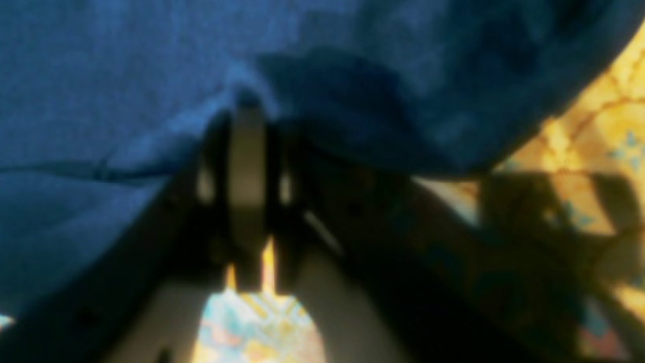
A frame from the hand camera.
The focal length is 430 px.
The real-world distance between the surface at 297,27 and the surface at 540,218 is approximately 10.9 centimetres.
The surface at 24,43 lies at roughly 17.6 centimetres from the camera.
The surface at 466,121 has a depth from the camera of 14.6 centimetres.
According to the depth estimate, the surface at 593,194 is 15.8 centimetres from the camera.
